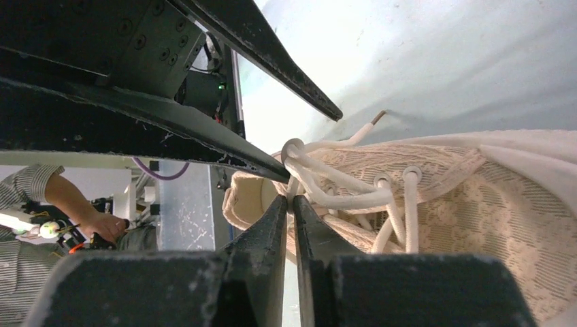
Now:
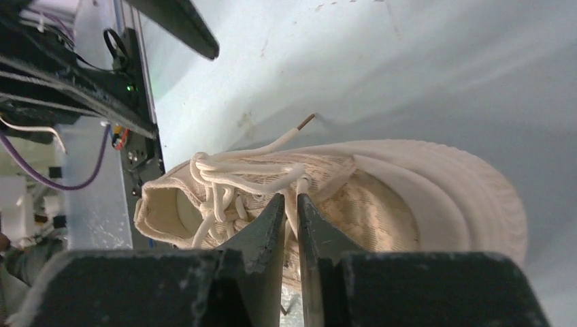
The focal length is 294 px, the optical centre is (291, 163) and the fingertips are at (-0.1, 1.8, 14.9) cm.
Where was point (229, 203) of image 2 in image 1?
[318, 195]
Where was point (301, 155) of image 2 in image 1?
[410, 145]
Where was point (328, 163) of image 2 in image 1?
[446, 155]
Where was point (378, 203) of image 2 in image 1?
[515, 205]
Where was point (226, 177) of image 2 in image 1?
[317, 168]
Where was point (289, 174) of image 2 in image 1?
[393, 166]
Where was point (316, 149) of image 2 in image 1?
[428, 139]
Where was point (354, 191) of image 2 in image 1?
[474, 191]
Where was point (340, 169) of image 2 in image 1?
[462, 161]
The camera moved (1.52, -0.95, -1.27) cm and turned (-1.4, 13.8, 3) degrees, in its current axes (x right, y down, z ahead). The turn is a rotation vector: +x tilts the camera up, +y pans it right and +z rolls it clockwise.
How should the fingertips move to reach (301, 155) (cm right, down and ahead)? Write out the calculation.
Match in image 1: (410, 145)
Lens distortion: small
Corrected for the turn = (410, 145) rotated by (1.4, -13.8, -3) degrees = (333, 135)
Parallax in x = 333 - 301 = 32 px
Pixels from centre = 333 - 291 = 42 px
Depth = (focal length × move right - pixels from centre × move ahead) / parallax = (294 × 1.52 - 42 × (-1.27)) / 32 = (446.88 - (-53.34)) / 32 = 500.22 / 32 = 15.6 cm
Right of the camera = (x - centre x) × depth / focal length = (301 - 291) × 15.6 / 294 = 0.5 cm
Down from the camera = (y - centre y) × depth / focal length = (155 - 163) × 15.6 / 294 = -0.4 cm
From the fingertips = (right, down, depth) - fingertips = (0.5, -0.4, 15.6) - (-0.1, 1.8, 14.9) = (0.6, -2.2, 0.7) cm
Is that point where the fingertips would close? no
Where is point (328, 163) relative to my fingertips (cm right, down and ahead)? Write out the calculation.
Match in image 1: (446, 155)
Lens distortion: small
Corrected for the turn = (446, 155) rotated by (1.4, -13.8, -3) degrees = (364, 143)
Parallax in x = 364 - 328 = 36 px
Pixels from centre = 364 - 291 = 73 px
Depth = (focal length × move right - pixels from centre × move ahead) / parallax = (294 × 1.52 - 73 × (-1.27)) / 36 = (446.88 - (-92.71)) / 36 = 539.59 / 36 = 15.0 cm
Right of the camera = (x - centre x) × depth / focal length = (328 - 291) × 15.0 / 294 = 1.9 cm
Down from the camera = (y - centre y) × depth / focal length = (163 - 163) × 15.0 / 294 = 0.0 cm
From the fingertips = (right, down, depth) - fingertips = (1.9, 0.0, 15.0) - (-0.1, 1.8, 14.9) = (2.0, -1.8, 0.1) cm
Is that point where the fingertips would close? maybe
